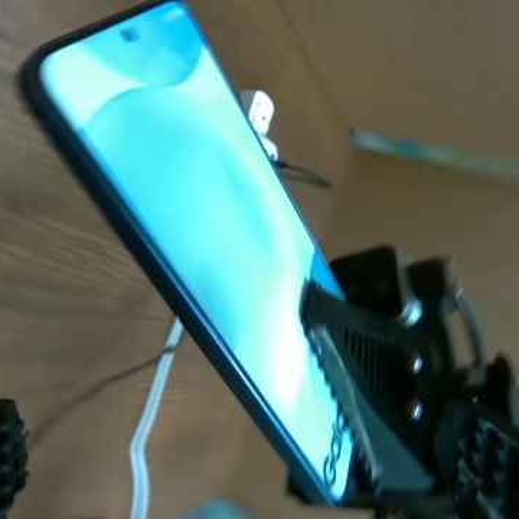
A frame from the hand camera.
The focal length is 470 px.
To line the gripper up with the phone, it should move 0.022 meters to the left and 0.060 meters up.
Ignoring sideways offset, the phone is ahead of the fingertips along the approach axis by 0.050 meters.
